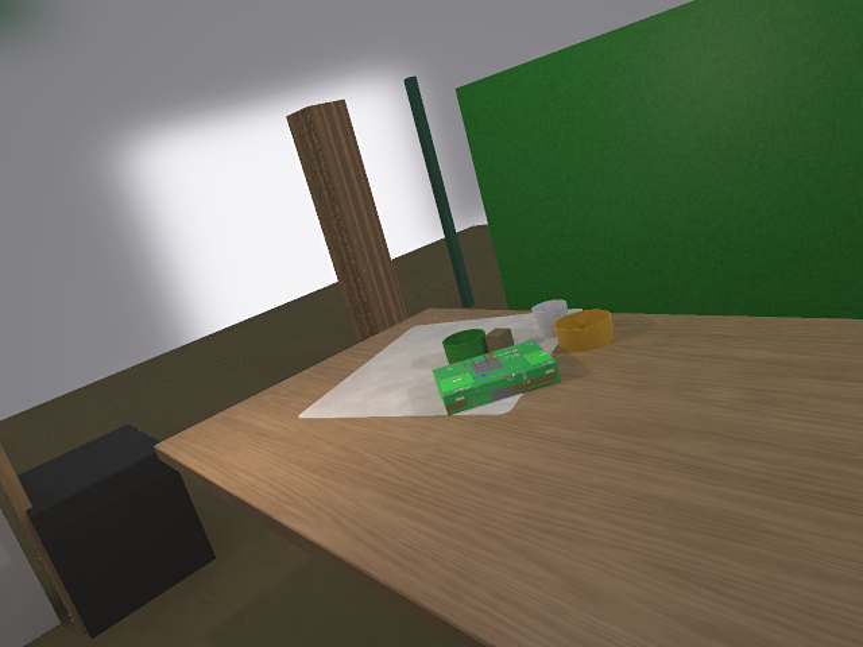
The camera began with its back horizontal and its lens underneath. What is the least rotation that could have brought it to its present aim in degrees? 74 deg
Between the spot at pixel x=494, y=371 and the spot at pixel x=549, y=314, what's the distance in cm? 19.3 cm
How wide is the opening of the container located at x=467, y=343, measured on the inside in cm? 6.9 cm
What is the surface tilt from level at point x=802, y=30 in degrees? 90 deg
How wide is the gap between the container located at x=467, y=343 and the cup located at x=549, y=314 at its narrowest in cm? 9.0 cm
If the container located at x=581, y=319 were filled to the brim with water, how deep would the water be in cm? 3.0 cm
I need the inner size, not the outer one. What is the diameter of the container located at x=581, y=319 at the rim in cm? 8.8 cm
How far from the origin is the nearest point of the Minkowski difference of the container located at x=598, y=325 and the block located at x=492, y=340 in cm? 7.2 cm
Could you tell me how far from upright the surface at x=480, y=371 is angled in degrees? 90 deg
